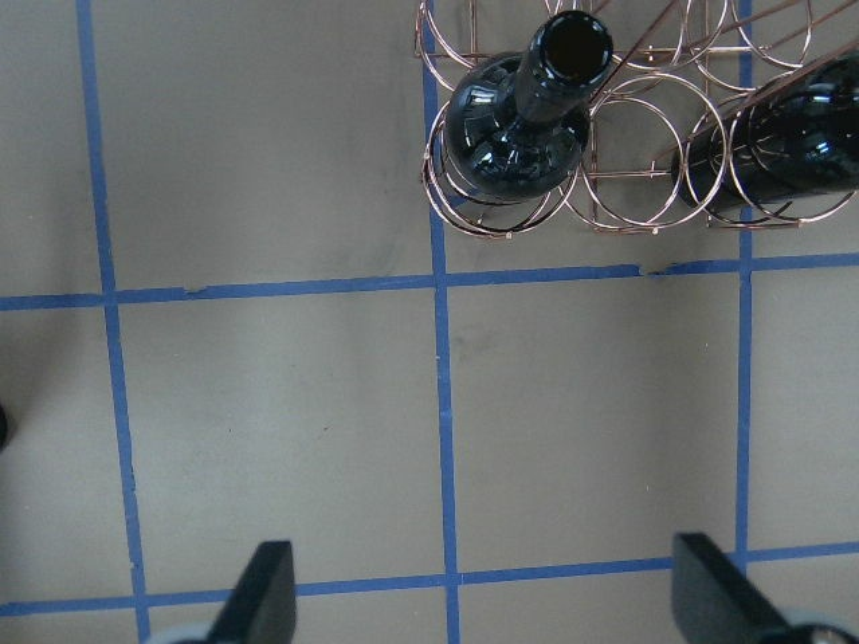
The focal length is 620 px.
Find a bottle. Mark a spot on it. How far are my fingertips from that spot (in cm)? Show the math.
Where the fingertips would meet: at (479, 550), depth ≈ 16.0 cm
Bottle: at (517, 124), depth ≈ 27.2 cm
Ahead = object depth - fingertip depth = 27.2 - 16.0 = 11.2 cm
Right of the fingertips ≈ 2.4 cm
Down from the fingertips ≈ -14.5 cm
Distance = sqrt(ahead^2 + right^2 + down^2) = sqrt(11.2^2 + 2.4^2 + (-14.5)^2) = 18.5 cm
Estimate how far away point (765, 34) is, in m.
0.46
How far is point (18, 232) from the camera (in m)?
0.45
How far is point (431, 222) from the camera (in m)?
0.46
